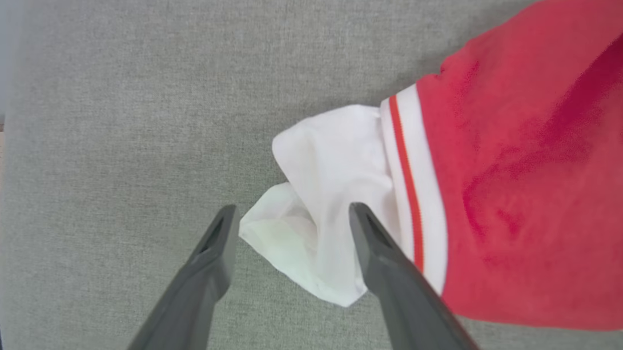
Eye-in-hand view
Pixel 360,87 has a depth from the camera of 15.8 centimeters.
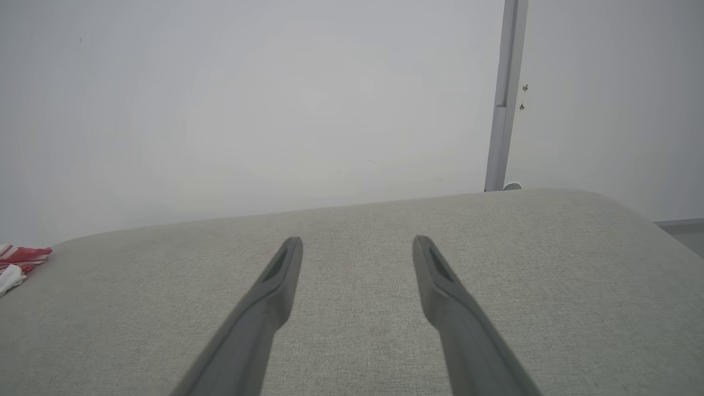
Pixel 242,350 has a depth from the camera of 6.3 centimeters.
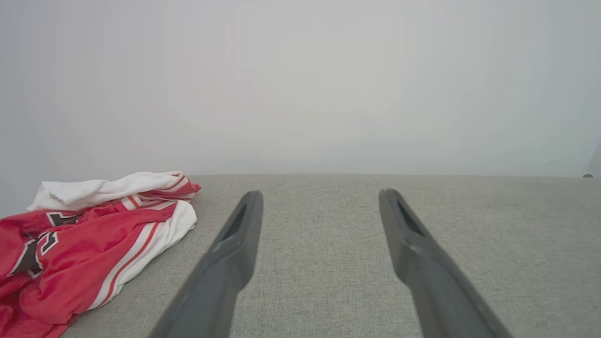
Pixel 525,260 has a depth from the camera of 28.8 centimeters.
